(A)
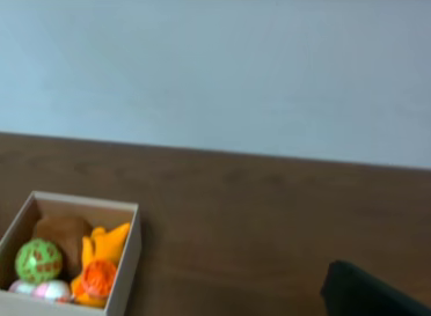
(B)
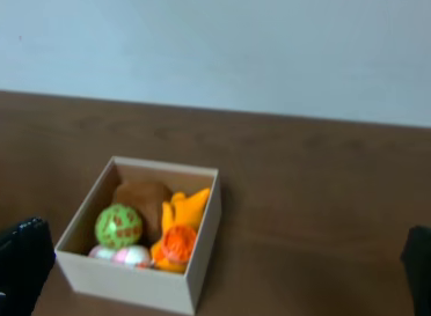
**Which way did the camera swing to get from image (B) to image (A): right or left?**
right

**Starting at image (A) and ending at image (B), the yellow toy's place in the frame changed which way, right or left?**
right

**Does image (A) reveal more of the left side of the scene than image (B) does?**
no

